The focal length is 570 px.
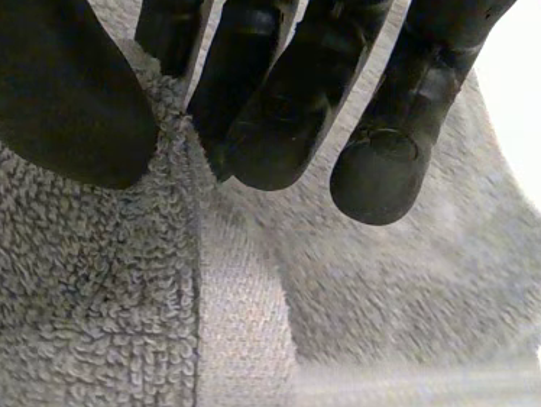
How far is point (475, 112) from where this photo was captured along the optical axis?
360mm

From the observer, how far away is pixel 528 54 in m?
0.541

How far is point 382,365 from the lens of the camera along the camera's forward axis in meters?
0.223

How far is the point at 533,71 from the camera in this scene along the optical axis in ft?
1.745

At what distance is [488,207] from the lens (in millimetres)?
311

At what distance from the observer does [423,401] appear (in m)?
0.236
